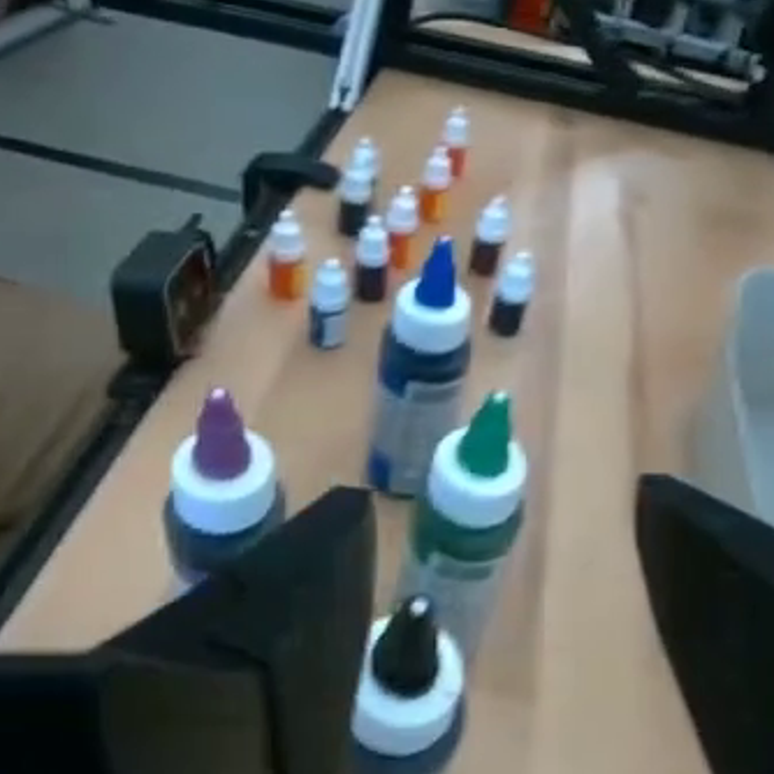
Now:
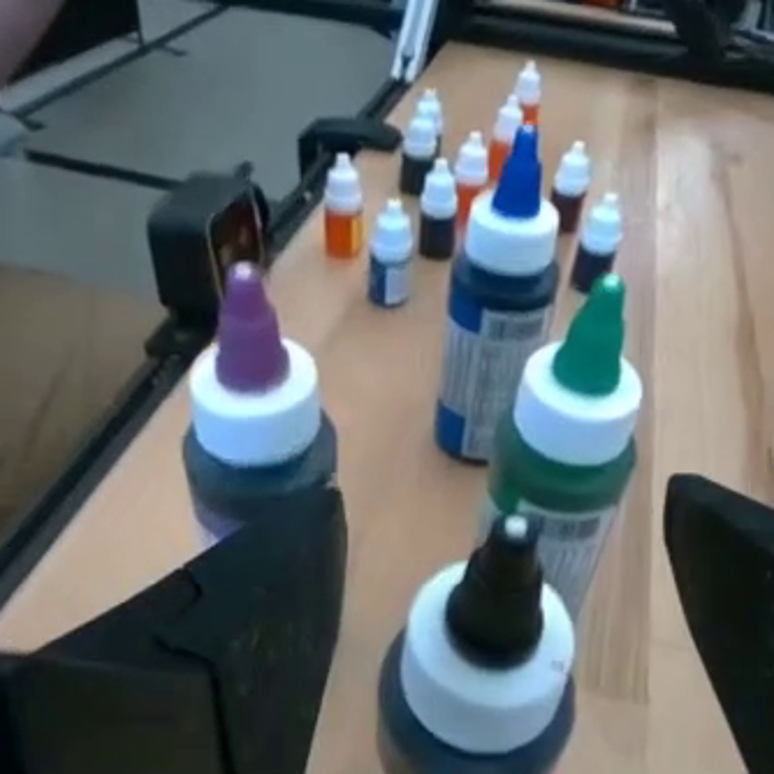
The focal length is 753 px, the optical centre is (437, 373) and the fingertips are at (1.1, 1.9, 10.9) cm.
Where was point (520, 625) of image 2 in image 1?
[420, 671]
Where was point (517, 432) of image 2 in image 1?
[429, 500]
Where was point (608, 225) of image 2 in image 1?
[521, 279]
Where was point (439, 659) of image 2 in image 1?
[364, 692]
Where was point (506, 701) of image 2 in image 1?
[411, 720]
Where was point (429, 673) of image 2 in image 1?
[358, 702]
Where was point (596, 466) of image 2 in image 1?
[489, 528]
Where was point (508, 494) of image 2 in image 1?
[423, 545]
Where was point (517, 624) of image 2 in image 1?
[418, 670]
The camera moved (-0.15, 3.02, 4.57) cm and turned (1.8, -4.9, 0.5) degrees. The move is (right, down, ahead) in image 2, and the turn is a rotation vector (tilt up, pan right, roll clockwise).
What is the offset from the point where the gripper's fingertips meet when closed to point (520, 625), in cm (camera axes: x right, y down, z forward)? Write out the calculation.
Match in image 1: (420, 671)
Lens distortion: small
Without the rotation = (420, 671) rotated by (-1.8, 4.9, -0.5) degrees = (487, 699)
Disparity in y = 699 - 625 = 74 px
Pixels from centre = 699 - 373 = 326 px
Depth = (focal length * move down - pixels from centre * move ahead) / disparity = (753 * 3.02 - 326 * 4.57) / 74 = (2274.06 - 1489.82) / 74 = 784.24 / 74 = 10.6 cm
Right of the camera = (x - centre x) * depth / focal length = (520 - 437) * 10.6 / 753 = 1.2 cm
Down from the camera = (y - centre y) * depth / focal length = (625 - 373) * 10.6 / 753 = 3.5 cm
Offset = (right, down, depth) - fingertips = (1.2, 3.5, 10.6) - (1.1, 1.9, 10.9) = (0.1, 1.6, -0.3) cm
Would closing now pinch that exact spot? maybe
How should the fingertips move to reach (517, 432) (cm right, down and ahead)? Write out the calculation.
Match in image 1: (429, 500)
Lens distortion: small
Without the rotation = (429, 500) rotated by (-1.8, 4.9, -0.5) degrees = (495, 525)
Disparity in y = 525 - 432 = 93 px
Pixels from centre = 525 - 373 = 152 px
Depth = (focal length * move down - pixels from centre * move ahead) / disparity = (753 * 3.02 - 152 * 4.57) / 93 = (2274.06 - 694.64) / 93 = 1579.42 / 93 = 17.0 cm
Right of the camera = (x - centre x) * depth / focal length = (517 - 437) * 17.0 / 753 = 1.8 cm
Down from the camera = (y - centre y) * depth / focal length = (432 - 373) * 17.0 / 753 = 1.3 cm
Offset = (right, down, depth) - fingertips = (1.8, 1.3, 17.0) - (1.1, 1.9, 10.9) = (0.7, -0.6, 6.1) cm
Would closing now pinch that exact spot? no
